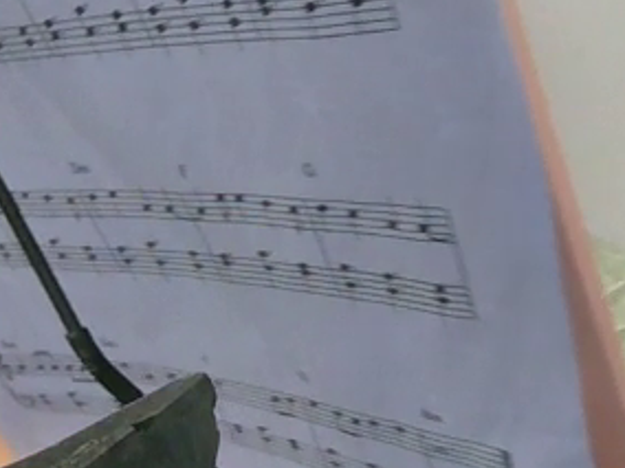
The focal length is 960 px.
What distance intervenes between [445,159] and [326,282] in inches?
1.69

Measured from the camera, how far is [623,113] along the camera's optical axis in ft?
2.62

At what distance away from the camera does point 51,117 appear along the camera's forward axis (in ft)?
0.67

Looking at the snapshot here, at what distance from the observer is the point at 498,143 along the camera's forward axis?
14.6cm

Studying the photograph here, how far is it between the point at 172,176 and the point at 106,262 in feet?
0.13

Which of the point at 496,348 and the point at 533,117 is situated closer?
the point at 533,117

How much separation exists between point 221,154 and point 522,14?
725mm

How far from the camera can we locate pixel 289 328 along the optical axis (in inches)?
7.91

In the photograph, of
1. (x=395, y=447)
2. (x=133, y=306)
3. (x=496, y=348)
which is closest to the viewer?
(x=496, y=348)

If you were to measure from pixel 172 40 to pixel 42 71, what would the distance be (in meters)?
0.04

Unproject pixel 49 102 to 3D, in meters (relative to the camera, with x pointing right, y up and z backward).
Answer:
(-0.050, 0.026, -0.203)

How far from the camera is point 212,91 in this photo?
0.17 metres

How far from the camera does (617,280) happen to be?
2.920ft

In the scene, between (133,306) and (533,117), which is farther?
(133,306)

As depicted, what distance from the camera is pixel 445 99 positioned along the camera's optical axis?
0.15m

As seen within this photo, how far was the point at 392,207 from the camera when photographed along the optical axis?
165 millimetres

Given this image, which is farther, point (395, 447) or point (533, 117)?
point (395, 447)

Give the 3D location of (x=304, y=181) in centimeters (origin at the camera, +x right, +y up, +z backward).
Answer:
(-0.1, 0.9, -17.5)

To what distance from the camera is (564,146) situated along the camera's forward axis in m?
0.92

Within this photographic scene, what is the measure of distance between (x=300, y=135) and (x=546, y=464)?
7.5 centimetres

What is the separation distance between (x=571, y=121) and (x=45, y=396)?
695 mm

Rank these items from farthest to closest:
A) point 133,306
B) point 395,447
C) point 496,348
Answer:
point 133,306
point 395,447
point 496,348

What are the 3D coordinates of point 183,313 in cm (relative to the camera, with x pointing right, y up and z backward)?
(-2.7, -1.8, -22.0)
